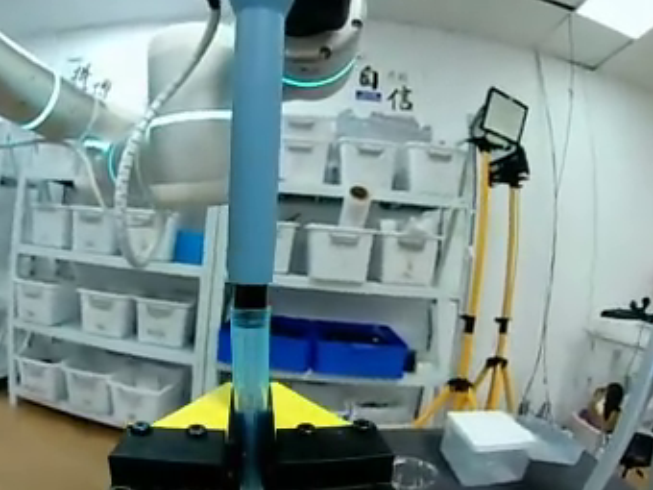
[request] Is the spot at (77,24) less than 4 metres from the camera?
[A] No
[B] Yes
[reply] [B] Yes
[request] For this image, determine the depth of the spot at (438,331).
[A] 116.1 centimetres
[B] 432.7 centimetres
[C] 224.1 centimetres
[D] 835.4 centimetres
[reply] [C] 224.1 centimetres
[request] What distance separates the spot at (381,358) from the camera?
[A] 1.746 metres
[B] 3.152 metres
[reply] [A] 1.746 metres
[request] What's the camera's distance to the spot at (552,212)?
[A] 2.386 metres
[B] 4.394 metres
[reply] [A] 2.386 metres
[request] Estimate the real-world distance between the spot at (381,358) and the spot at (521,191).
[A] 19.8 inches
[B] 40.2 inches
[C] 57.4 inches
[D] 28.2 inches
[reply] [C] 57.4 inches
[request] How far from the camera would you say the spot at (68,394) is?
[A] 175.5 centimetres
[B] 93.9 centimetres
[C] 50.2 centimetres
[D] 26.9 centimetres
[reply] [A] 175.5 centimetres
